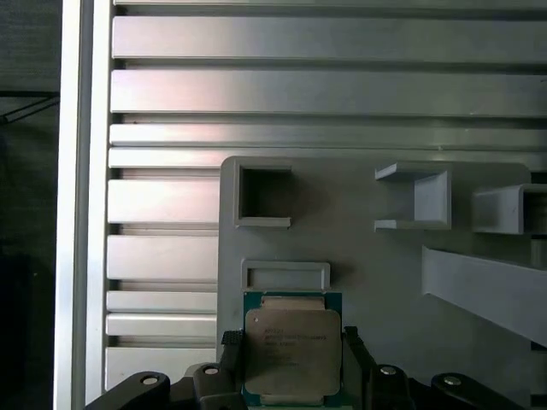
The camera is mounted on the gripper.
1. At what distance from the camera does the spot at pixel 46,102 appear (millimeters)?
About 1025 millimetres.
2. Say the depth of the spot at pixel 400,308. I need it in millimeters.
About 232 millimetres.
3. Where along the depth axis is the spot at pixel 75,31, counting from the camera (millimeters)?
About 245 millimetres.
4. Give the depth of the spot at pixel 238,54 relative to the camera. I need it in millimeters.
About 244 millimetres.
